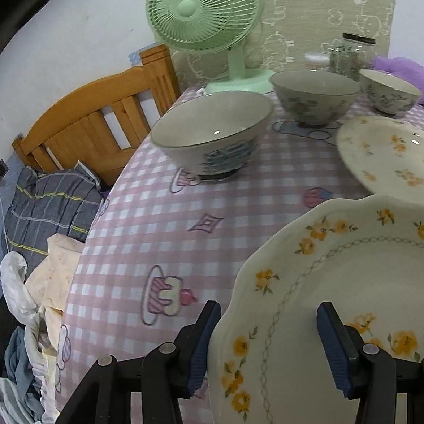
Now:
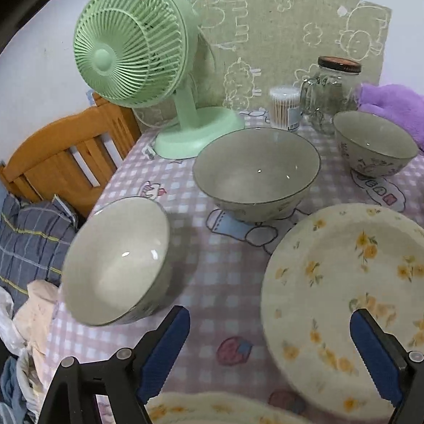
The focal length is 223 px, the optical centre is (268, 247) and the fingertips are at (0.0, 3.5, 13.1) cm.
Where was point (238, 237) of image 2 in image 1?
[302, 135]
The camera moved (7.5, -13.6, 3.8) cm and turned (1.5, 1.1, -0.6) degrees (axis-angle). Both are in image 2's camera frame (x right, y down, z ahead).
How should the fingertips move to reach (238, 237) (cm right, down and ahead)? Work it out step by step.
Same point in image 1: (302, 135)
Lens distortion: too large to triangulate
Depth by eye ≈ 24.3 cm
Right of the camera = (x − centre x) × depth ÷ focal length = (238 − 268) × 24.3 ÷ 223 = -3.3 cm
Down from the camera = (y − centre y) × depth ÷ focal length = (237 − 247) × 24.3 ÷ 223 = -1.1 cm
From the fingertips = (right, down, depth) − fingertips = (-3.3, -1.1, 24.3) − (0.0, 3.5, 13.1) = (-3.3, -4.6, 11.2) cm
Between the fingers? no
